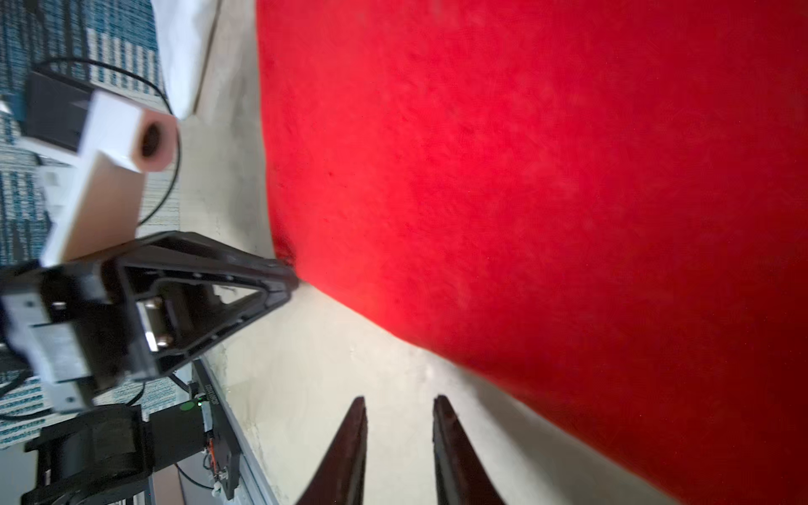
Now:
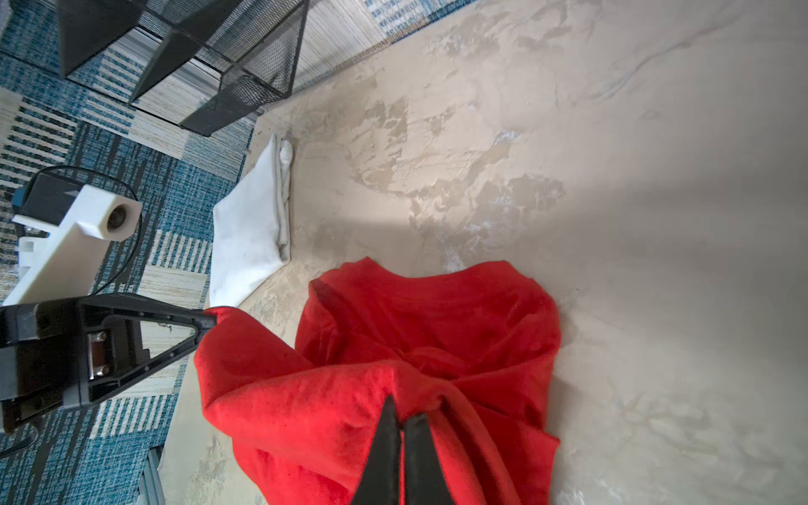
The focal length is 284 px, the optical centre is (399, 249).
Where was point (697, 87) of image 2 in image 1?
out of view
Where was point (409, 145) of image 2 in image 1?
out of view
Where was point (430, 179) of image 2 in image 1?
out of view
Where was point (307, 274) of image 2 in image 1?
out of view
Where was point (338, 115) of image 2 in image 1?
out of view
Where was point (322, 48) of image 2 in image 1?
out of view
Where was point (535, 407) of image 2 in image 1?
out of view
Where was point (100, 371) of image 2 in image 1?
moved
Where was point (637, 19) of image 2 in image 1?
out of view
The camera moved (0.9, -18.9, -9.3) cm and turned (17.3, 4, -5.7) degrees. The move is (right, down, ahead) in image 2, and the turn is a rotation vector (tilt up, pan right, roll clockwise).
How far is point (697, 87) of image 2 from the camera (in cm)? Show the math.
Match in image 1: out of view, so can't triangulate
Depth ~ 15.2 cm
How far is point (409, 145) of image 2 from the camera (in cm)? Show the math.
Match in image 1: out of view, so can't triangulate
Depth ~ 28.7 cm
